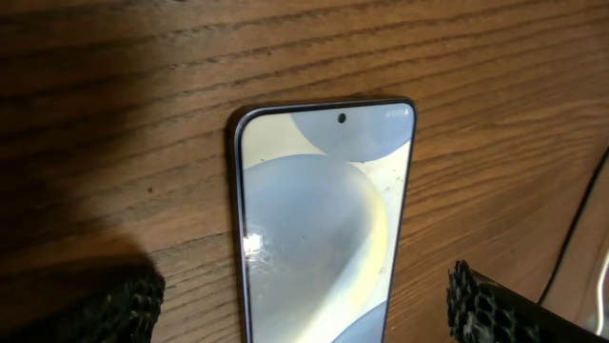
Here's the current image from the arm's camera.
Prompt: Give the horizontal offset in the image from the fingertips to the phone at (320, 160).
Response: 0.6 cm right

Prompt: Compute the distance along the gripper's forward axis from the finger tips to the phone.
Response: 2.7 cm

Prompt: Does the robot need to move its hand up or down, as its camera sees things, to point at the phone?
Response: up

